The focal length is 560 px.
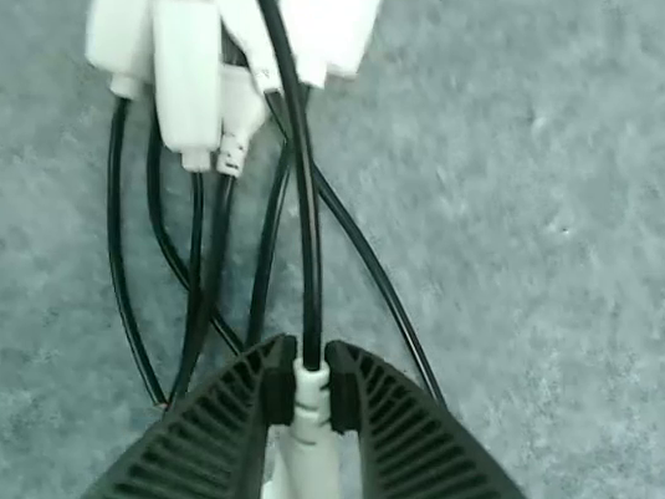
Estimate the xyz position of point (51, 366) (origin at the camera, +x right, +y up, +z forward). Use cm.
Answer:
(-11.4, -4.8, 23.5)

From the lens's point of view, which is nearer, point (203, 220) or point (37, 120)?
point (203, 220)

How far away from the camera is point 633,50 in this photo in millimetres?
174

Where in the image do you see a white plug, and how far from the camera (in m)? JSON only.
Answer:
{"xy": [303, 422], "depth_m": 0.124}

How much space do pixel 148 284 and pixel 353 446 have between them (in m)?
0.100

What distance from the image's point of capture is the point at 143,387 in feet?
0.729

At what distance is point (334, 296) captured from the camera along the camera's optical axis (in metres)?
0.200

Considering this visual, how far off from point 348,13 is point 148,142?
92 mm

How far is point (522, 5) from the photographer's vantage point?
18.4 cm

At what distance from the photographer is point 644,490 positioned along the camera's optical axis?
0.554 ft

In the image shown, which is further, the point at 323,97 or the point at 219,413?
the point at 323,97

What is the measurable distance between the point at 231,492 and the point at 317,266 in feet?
0.171

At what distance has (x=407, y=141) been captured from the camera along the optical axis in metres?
0.194

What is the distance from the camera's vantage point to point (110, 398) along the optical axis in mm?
226

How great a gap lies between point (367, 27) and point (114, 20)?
0.285 ft

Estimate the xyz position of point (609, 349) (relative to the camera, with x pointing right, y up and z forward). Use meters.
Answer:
(0.087, -0.031, 0.173)

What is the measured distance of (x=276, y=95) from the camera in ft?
0.632
